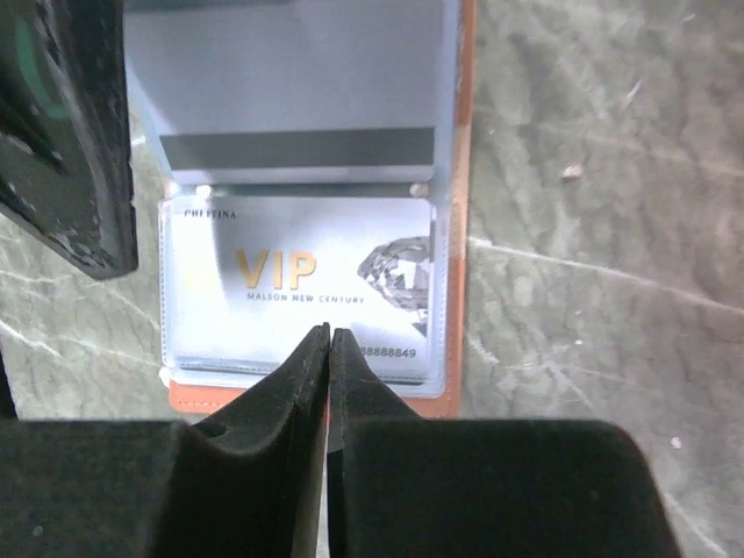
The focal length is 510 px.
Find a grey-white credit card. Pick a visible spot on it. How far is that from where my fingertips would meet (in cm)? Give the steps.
Where the fingertips would meet: pixel (328, 340), depth ≈ 14.9 cm
Grey-white credit card: pixel (283, 264), depth ≈ 16.3 cm
Ahead = object depth - fingertip depth = 16.3 - 14.9 = 1.4 cm
Right of the fingertips ≈ -1.5 cm
Down from the fingertips ≈ -2.3 cm
Total distance = √(ahead² + right² + down²) = √(1.4² + (-1.5)² + (-2.3)²) = 3.1 cm
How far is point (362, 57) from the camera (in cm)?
13.5
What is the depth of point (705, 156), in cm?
15.3
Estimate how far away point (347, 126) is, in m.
0.15
